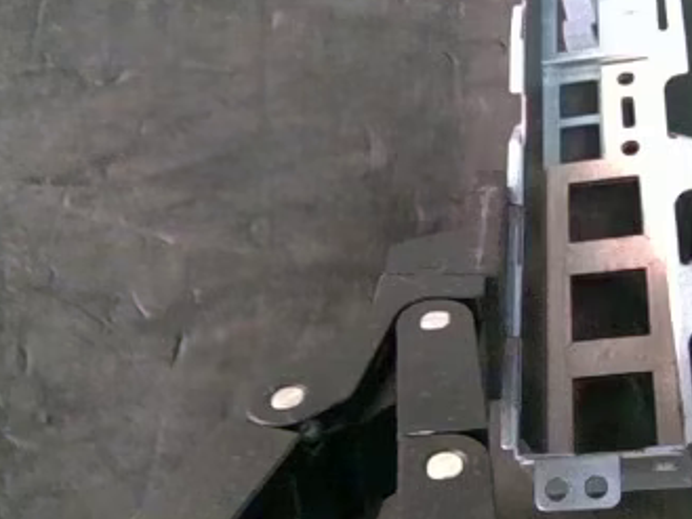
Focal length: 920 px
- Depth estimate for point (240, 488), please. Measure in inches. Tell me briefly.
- 3.8 in, roughly.
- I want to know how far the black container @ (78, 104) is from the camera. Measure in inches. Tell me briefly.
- About 8.2 in from the camera.
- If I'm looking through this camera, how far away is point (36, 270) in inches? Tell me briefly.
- 7.6 in, roughly.
